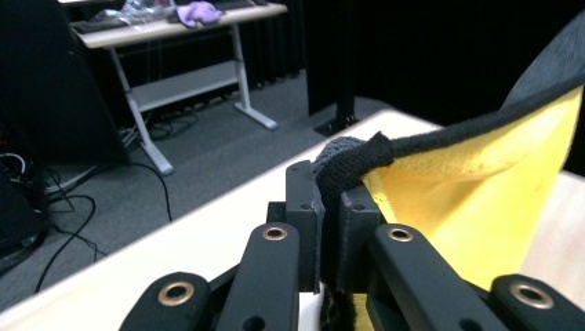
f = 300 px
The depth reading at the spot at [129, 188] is 1.69 meters.
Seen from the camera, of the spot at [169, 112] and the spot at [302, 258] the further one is the spot at [169, 112].
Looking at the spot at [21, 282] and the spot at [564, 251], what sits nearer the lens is the spot at [564, 251].
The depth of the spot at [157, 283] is 0.06 meters.
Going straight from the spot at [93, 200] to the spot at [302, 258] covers 1.90 meters.
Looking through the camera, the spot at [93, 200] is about 1.62 meters away.
